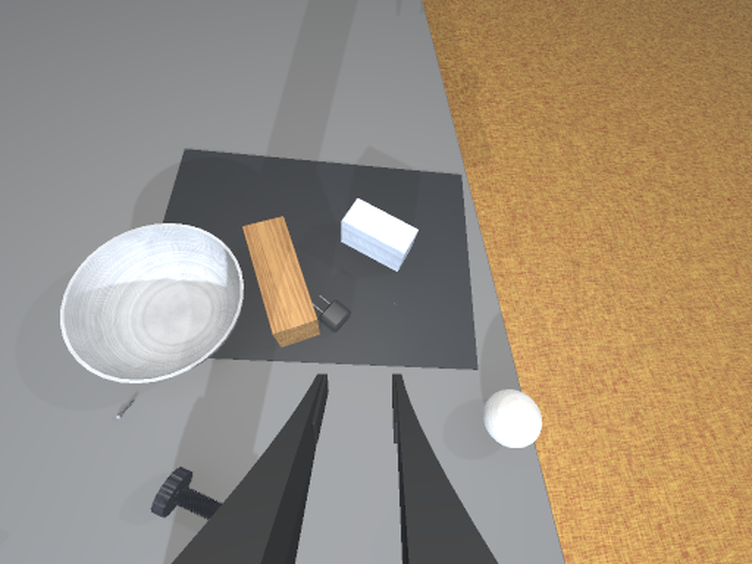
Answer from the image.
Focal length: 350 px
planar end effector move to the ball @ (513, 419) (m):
0.136 right, then 0.155 down
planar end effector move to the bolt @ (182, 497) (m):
0.166 left, then 0.199 down
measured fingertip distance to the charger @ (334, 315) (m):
0.243
